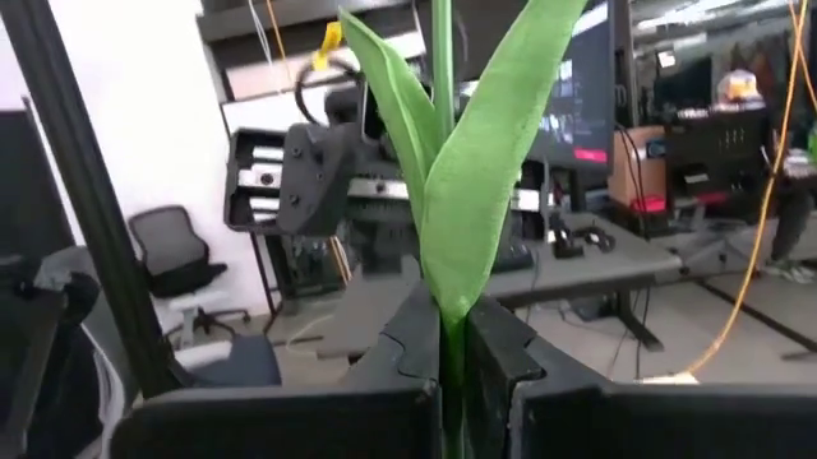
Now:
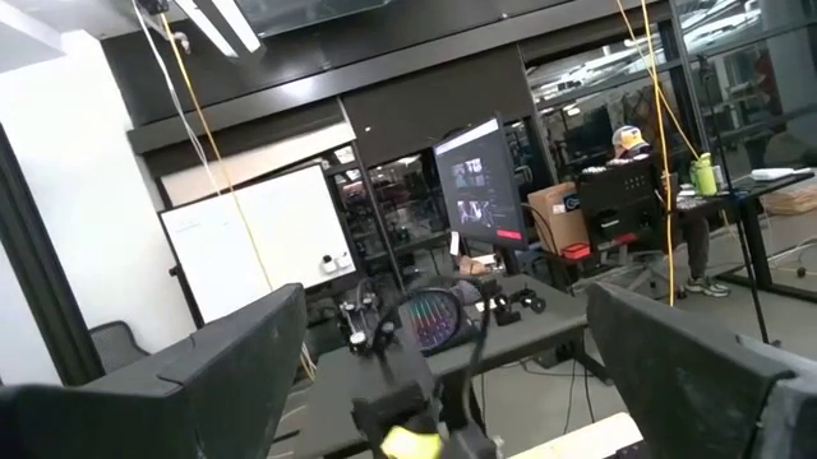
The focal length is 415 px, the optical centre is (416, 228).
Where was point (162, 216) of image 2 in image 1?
[224, 107]
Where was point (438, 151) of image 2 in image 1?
hidden
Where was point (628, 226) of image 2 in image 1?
[718, 184]
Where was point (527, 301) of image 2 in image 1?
[593, 238]
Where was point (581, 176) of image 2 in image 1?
[675, 120]
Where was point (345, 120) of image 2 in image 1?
[417, 29]
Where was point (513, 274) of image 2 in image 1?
[579, 212]
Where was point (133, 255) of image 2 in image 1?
[195, 144]
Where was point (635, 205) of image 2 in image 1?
[730, 163]
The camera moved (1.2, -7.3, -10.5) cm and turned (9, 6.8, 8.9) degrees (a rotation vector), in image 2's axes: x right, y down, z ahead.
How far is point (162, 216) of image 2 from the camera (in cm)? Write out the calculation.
Same point in image 1: (224, 107)
Lens distortion: small
Without the rotation = (224, 107) rotated by (-9, -6.8, -8.9) degrees = (155, 205)
Shift in y = 205 - 216 = -11 px
Pixels from centre = 205 - 228 = -23 px
Depth = (focal length * move down - pixels from centre * move ahead) / shift = (415 * (-7.3) - (-23) * (-10.5)) / (-11) = (-3029.5 - 241.5) / (-11) = -3271 / (-11) = 297.4 cm
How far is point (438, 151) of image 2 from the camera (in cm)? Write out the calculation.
Same point in image 1: hidden, so can't triangulate
Depth ~ 139.5 cm
